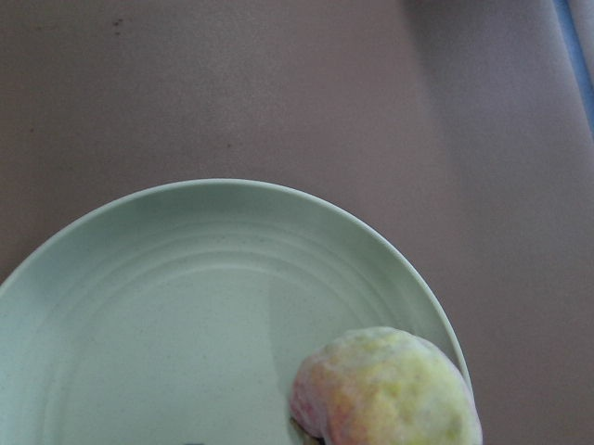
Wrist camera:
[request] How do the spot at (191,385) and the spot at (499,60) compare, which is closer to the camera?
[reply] The spot at (191,385).
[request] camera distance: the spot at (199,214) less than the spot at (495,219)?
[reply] Yes.
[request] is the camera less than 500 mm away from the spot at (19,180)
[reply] Yes.
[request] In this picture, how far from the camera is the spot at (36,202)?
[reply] 218 mm.
